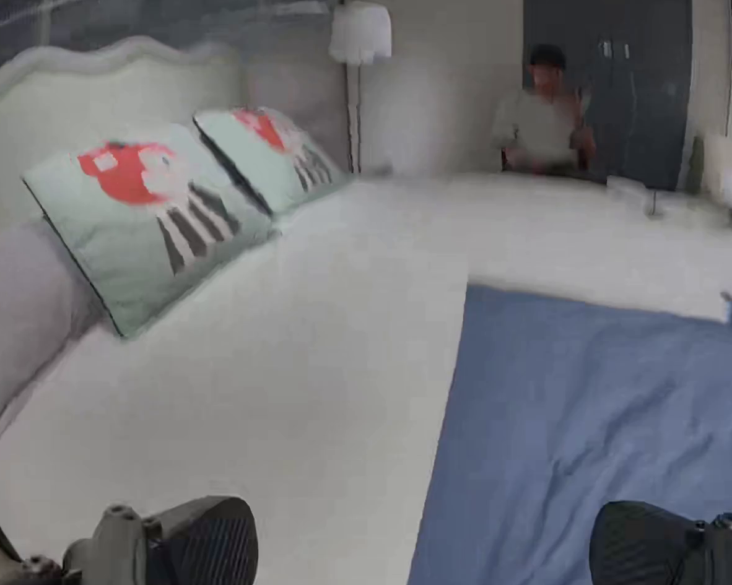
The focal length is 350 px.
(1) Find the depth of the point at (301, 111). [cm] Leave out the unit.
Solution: 202
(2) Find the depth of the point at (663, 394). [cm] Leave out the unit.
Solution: 25
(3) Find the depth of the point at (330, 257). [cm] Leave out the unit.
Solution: 63
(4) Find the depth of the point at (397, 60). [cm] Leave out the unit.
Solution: 241
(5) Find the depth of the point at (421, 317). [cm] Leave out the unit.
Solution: 43
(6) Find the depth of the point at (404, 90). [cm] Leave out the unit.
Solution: 251
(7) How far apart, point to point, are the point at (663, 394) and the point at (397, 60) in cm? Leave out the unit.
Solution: 289
